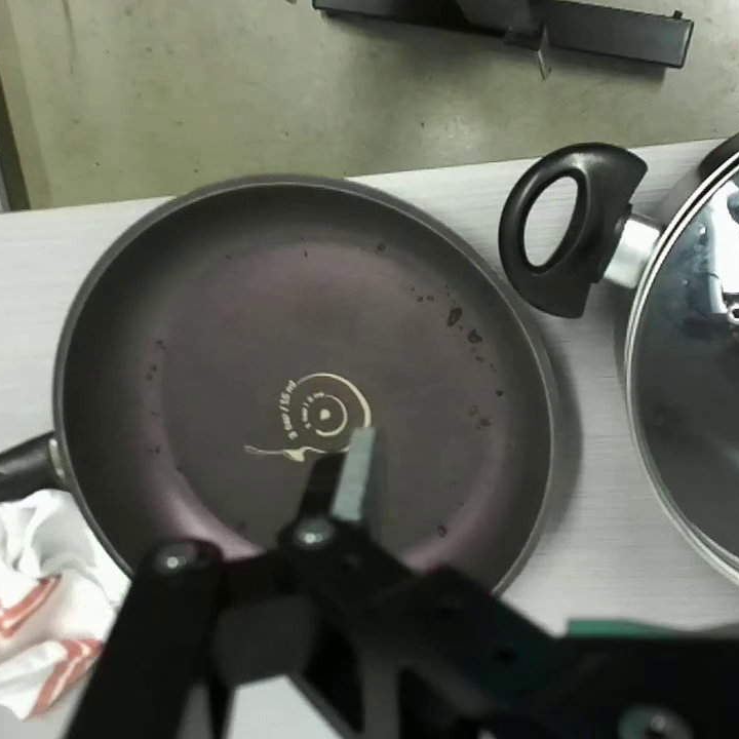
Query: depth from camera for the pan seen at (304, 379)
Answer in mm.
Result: approximately 505 millimetres
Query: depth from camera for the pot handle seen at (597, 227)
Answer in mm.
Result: approximately 349 millimetres
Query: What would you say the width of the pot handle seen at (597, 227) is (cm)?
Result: approximately 5.6 centimetres
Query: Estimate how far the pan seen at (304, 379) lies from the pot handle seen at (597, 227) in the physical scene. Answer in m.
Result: approximately 0.239 metres
